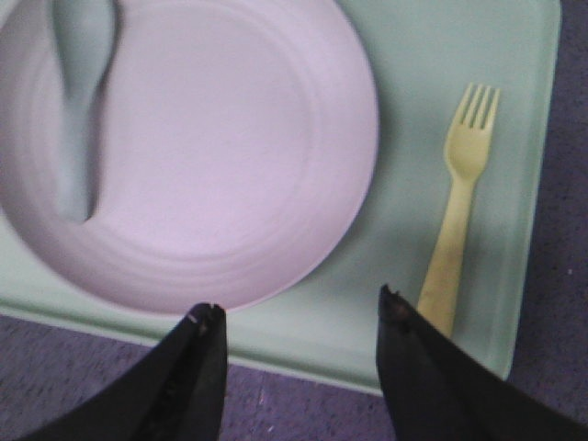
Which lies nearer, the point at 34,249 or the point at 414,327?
the point at 414,327

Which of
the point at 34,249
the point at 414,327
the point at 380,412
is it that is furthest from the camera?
the point at 380,412

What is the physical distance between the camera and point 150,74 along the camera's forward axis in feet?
0.936

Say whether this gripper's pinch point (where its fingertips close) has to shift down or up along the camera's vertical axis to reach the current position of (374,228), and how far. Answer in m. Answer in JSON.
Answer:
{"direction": "up", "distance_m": 0.021}

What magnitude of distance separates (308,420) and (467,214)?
15.5cm

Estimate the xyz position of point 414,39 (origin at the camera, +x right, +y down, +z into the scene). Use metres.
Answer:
(0.076, -0.105, 0.281)

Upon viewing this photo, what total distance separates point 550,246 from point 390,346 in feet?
0.735

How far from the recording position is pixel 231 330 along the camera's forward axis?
272 mm

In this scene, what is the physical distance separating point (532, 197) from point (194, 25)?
0.231 metres

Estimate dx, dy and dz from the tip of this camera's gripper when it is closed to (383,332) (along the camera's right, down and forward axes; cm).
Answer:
(1.7, -0.5, -1.8)

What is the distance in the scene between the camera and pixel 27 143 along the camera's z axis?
10.49 inches

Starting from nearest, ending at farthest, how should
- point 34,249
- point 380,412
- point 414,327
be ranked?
point 414,327 → point 34,249 → point 380,412

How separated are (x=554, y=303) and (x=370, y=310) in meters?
0.109

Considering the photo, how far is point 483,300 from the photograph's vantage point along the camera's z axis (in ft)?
0.884

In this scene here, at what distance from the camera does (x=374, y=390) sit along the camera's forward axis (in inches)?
10.57

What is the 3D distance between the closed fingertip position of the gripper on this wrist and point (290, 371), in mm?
169

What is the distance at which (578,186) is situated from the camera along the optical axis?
27.6 cm

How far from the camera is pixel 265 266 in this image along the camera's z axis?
0.261m

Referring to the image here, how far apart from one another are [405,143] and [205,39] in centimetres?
14.1

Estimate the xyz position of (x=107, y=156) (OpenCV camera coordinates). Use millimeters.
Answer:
(-114, -33, 281)

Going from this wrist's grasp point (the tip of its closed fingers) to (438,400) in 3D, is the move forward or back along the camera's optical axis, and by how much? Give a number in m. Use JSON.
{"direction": "back", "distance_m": 0.044}

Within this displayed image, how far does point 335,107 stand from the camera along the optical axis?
0.280m

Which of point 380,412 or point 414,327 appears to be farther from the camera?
point 380,412

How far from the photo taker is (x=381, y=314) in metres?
0.103

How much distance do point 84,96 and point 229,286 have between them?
0.491ft

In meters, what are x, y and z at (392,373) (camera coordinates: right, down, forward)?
(0.021, 0.034, 0.094)
